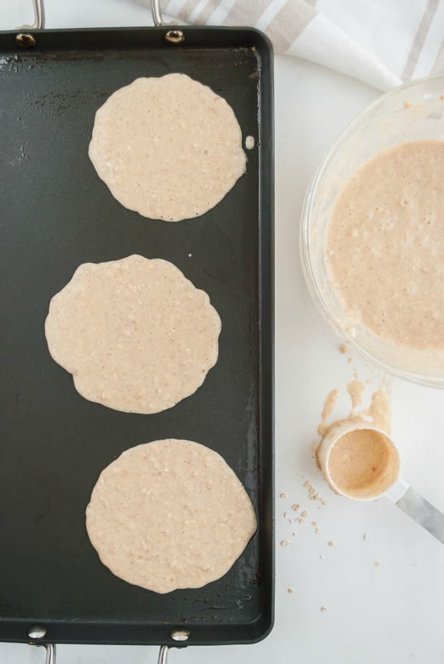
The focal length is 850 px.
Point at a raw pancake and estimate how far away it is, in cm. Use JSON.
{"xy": [133, 334], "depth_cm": 63.4}
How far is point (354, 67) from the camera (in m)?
0.634
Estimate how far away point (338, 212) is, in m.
0.632
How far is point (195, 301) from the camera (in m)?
0.634
